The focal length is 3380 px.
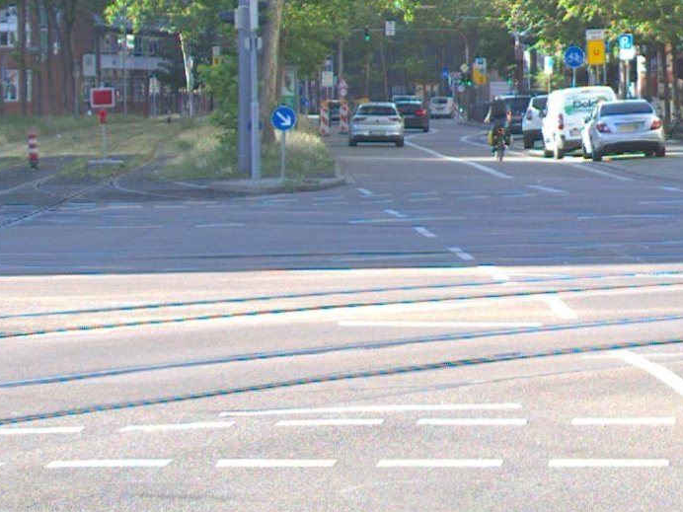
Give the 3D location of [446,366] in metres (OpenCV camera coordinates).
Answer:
(0.62, 0.65, 20.01)

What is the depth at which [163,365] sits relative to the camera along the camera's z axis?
20.3 metres

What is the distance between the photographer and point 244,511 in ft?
42.0

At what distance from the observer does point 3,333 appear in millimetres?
23344

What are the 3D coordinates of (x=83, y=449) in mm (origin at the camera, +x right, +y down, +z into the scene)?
(-1158, 863, 15334)

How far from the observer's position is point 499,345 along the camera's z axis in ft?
69.6

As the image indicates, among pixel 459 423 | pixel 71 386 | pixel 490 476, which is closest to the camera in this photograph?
pixel 490 476

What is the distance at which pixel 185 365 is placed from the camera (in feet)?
66.4

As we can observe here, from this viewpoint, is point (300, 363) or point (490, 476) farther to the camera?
point (300, 363)

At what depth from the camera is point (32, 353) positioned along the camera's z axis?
2088 cm

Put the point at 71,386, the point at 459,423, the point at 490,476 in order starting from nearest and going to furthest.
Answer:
the point at 490,476 < the point at 459,423 < the point at 71,386

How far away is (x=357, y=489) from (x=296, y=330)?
9.01m

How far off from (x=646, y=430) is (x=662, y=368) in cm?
352

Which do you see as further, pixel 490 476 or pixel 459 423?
pixel 459 423

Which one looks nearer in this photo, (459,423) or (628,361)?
(459,423)

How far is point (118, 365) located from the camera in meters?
20.3

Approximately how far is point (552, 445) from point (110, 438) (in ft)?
7.21

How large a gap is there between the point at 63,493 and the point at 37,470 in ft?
3.18

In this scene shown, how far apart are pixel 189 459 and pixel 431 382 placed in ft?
13.8

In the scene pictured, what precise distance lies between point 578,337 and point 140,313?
470 centimetres

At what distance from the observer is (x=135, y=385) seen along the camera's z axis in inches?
746

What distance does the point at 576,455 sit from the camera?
14644 mm

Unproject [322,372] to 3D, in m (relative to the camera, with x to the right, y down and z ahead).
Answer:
(-0.11, 0.66, 19.51)
